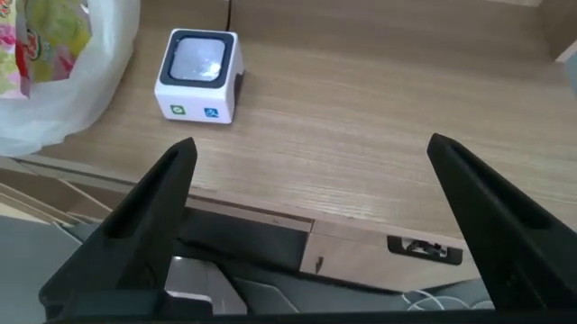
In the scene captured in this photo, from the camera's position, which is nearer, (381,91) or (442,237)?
(442,237)

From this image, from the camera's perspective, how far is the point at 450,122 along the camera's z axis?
16.46 inches

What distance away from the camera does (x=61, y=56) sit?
1.147ft

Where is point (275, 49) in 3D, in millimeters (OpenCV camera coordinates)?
(-18, -172, 454)

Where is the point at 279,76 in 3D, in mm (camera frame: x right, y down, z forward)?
(-12, -123, 429)

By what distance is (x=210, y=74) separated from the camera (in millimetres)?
356

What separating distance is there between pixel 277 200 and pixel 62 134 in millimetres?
289

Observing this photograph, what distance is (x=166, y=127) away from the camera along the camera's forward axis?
0.383 meters

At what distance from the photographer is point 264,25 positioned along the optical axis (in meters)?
0.477

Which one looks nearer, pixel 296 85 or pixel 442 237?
pixel 442 237

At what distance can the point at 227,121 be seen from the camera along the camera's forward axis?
382mm

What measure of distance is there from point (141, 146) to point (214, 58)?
14.2 centimetres

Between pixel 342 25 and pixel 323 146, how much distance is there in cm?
23.3

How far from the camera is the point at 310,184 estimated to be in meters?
0.357

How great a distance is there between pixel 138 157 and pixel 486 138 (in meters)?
0.466

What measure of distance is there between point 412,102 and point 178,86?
1.053ft

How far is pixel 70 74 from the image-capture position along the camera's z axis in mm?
365

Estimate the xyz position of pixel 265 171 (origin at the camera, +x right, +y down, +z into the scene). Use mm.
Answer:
(-26, 13, 361)

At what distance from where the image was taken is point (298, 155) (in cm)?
37.3

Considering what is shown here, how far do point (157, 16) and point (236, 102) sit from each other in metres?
0.228

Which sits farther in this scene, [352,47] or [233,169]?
[352,47]
